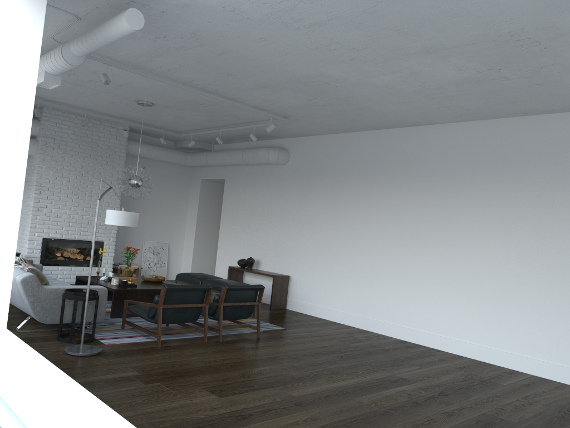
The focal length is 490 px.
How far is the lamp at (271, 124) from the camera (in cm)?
755.4
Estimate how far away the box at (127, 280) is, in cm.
729.4
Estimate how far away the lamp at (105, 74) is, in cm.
575.7
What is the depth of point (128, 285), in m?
7.128
